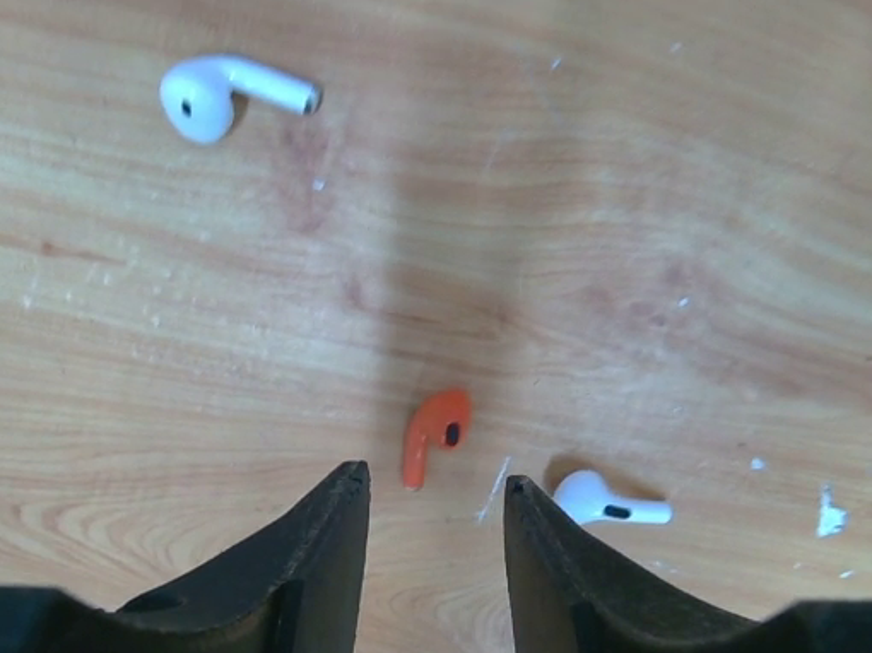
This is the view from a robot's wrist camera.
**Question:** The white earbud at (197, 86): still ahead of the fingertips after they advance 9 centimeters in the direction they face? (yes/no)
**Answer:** no

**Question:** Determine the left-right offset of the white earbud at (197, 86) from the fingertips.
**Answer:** 5.1 centimeters to the left

